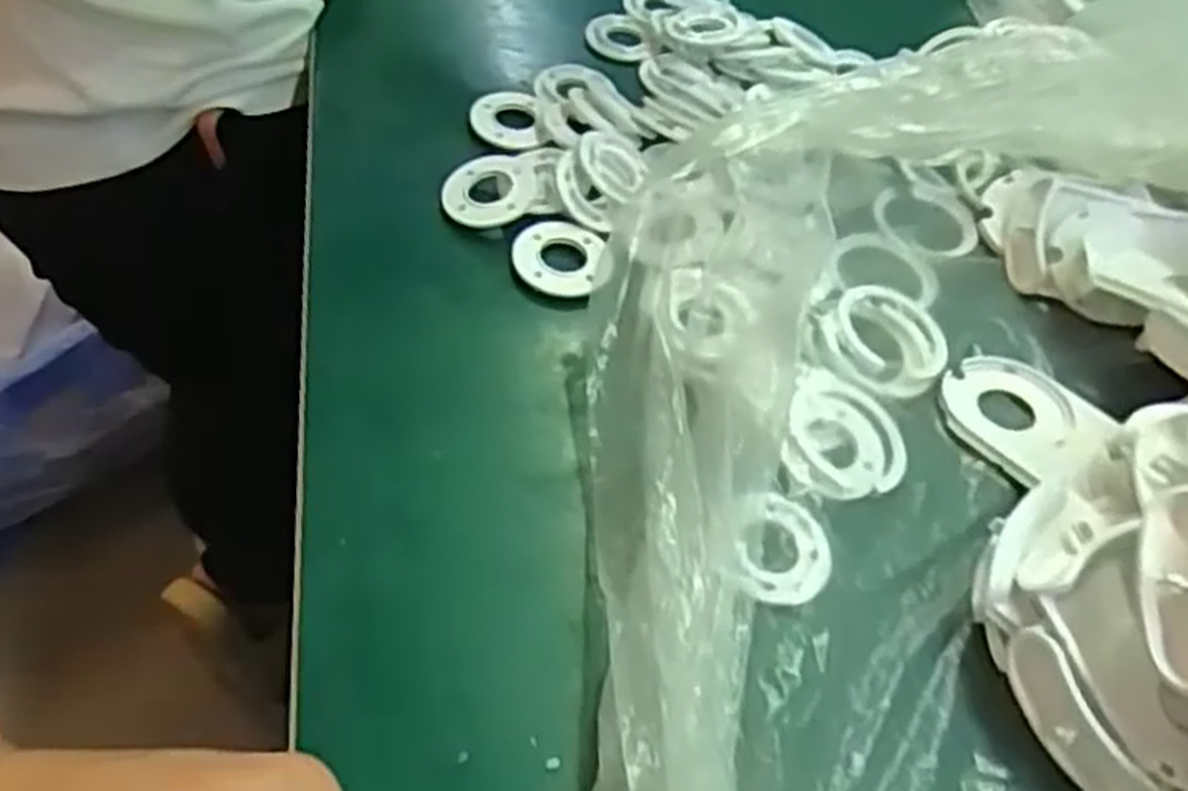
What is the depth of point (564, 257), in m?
0.45
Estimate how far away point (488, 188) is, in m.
0.47
